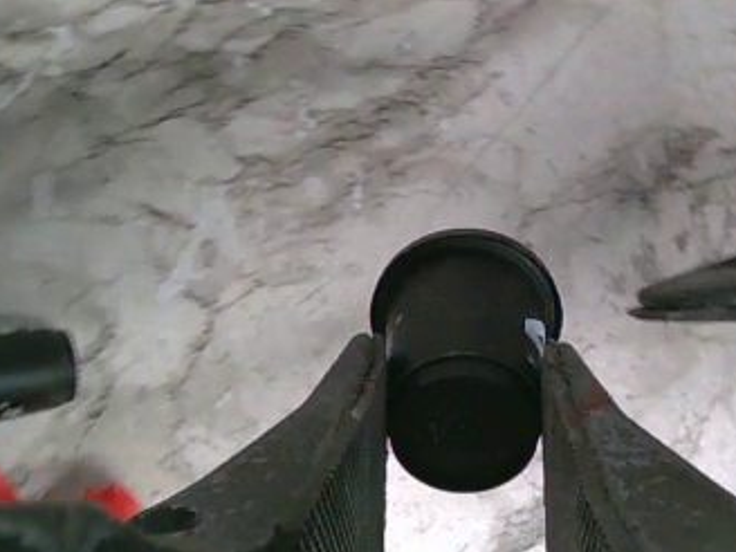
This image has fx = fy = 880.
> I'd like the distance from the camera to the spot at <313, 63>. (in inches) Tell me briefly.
The spot at <313, 63> appears at a camera distance of 14.3 in.
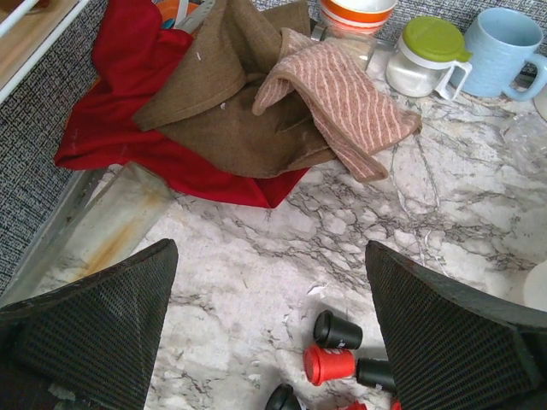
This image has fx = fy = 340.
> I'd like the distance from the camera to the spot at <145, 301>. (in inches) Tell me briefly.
The spot at <145, 301> appears at a camera distance of 4.5 in.
